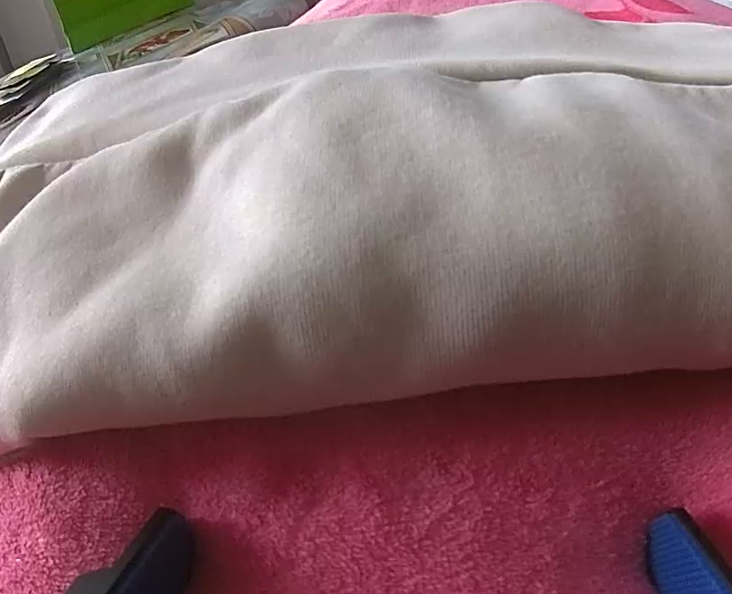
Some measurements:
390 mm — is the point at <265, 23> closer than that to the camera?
No.
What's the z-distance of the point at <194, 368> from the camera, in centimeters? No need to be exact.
13 cm from the camera.
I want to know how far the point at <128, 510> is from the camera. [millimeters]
141 mm.
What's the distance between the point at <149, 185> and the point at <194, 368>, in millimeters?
About 71 mm, straight-line.
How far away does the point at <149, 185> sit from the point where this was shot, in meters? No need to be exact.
0.17 m.
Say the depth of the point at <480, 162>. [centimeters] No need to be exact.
Its depth is about 14 cm.
